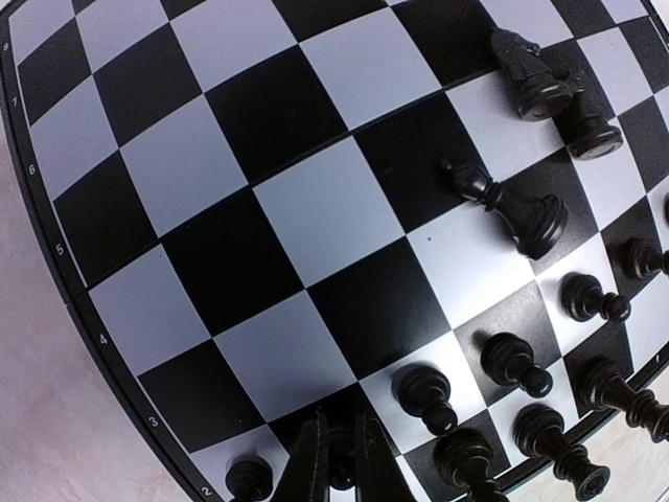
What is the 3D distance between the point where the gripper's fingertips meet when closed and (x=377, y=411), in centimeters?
1.6

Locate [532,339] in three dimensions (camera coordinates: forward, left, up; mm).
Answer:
(106, -64, -28)

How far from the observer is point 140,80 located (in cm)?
9.7

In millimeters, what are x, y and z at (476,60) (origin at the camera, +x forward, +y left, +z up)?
(99, -44, 60)

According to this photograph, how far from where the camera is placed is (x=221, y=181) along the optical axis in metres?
0.100

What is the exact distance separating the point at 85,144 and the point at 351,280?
0.314ft

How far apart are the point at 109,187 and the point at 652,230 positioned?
193 millimetres

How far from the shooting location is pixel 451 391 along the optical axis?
102 millimetres

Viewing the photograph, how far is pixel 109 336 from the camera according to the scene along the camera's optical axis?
102mm

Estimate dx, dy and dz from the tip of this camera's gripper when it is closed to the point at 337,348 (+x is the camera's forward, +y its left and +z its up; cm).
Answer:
(0.9, 0.1, 2.3)

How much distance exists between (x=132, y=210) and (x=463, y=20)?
0.393ft

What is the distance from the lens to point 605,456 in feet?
0.427

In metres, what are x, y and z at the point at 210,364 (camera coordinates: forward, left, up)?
(0.103, 0.037, -0.034)

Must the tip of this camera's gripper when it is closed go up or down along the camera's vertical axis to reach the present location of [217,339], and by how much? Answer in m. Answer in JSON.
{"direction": "up", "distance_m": 0.025}

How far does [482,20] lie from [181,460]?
7.04 inches

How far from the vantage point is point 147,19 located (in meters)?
0.095

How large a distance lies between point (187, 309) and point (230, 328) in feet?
0.046

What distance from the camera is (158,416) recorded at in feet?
0.340

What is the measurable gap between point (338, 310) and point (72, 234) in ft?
0.292

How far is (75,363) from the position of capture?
118 mm

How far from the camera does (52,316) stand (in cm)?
11.6

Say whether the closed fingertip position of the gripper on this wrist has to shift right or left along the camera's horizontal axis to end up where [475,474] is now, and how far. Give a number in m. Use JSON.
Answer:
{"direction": "right", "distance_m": 0.042}
